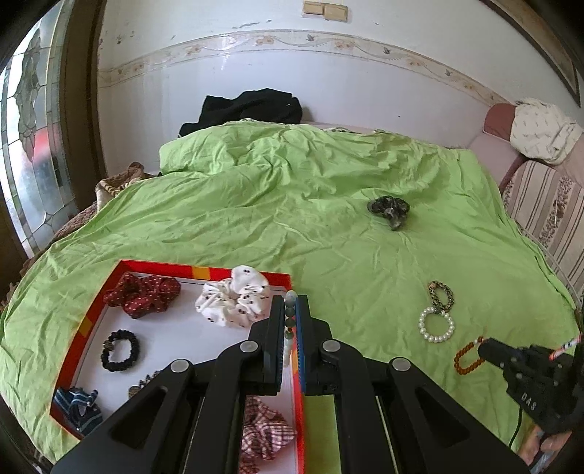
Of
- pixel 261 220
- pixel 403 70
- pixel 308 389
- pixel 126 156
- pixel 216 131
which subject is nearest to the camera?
pixel 308 389

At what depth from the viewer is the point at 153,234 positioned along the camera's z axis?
0.39m

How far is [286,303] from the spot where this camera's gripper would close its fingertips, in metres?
0.009

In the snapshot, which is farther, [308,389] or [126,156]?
[126,156]

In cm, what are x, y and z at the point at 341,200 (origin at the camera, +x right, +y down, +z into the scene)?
(12.3, -10.5, 52.8)

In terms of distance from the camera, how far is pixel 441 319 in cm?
27.5

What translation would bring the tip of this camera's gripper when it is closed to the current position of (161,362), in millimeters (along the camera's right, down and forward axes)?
(-142, 95, 61)

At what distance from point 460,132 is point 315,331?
113.2cm

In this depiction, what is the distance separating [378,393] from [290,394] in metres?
0.16

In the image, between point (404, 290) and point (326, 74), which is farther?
point (326, 74)

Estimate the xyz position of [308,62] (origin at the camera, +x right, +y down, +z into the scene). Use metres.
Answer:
(0.067, -0.683, 0.638)

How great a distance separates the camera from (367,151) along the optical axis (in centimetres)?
54.8

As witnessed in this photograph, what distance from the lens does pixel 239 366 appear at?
6.9 centimetres

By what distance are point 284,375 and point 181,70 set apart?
1064 millimetres

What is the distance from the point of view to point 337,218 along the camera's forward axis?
1.577 ft

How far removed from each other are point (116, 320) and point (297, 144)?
55.9 centimetres

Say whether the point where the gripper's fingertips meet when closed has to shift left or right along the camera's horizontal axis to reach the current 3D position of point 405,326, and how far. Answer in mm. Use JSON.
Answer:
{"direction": "right", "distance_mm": 160}

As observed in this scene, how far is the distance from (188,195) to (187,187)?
0.02 meters

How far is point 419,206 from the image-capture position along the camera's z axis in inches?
21.74

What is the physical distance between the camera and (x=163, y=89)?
685mm

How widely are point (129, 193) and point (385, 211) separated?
0.64 meters

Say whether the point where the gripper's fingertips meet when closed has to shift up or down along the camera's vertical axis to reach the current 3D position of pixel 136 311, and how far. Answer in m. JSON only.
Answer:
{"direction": "down", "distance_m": 0.045}

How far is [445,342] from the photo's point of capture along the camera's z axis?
24.2cm

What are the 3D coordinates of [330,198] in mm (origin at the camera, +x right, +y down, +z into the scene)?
(100, -113, 549)

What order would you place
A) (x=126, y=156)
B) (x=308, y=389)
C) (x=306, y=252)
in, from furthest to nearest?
(x=126, y=156)
(x=306, y=252)
(x=308, y=389)

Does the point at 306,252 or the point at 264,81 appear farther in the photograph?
the point at 264,81

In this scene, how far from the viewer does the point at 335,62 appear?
24.80 inches
